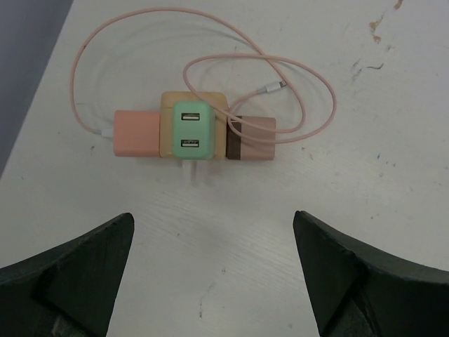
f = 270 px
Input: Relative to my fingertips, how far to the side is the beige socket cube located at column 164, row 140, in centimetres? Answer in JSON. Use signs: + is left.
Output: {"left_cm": 4.6}
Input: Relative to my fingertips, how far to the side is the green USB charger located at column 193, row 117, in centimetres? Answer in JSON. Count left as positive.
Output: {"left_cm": 1.5}
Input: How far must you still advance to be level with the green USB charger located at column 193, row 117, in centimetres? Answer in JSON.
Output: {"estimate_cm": 6.8}
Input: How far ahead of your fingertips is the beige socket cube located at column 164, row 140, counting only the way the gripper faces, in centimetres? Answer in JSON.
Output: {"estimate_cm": 9.3}
